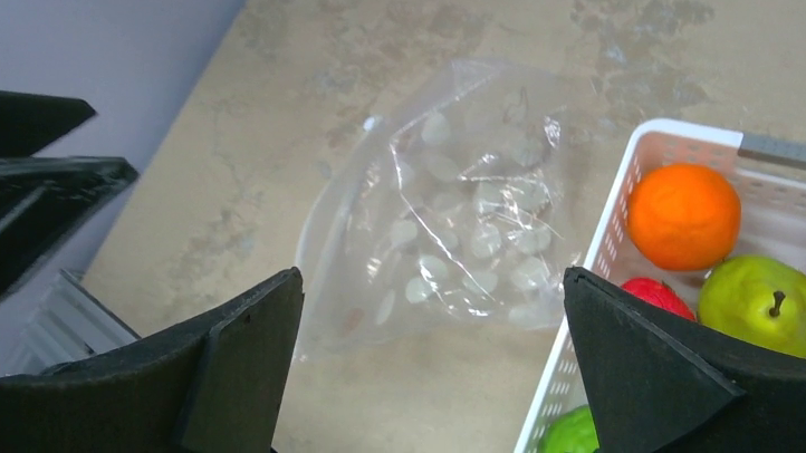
Operator: After a left-right mirror of this image, would the orange fruit at column 684, row 204 sit in the right or left half? Format: JSON
Robot: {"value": "left"}
Operator: If the gripper's shell got scuffed by the orange fruit at column 684, row 204, which side, left or right in the camera's view, would the scuff least likely be on? Format: JSON
Robot: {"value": "left"}
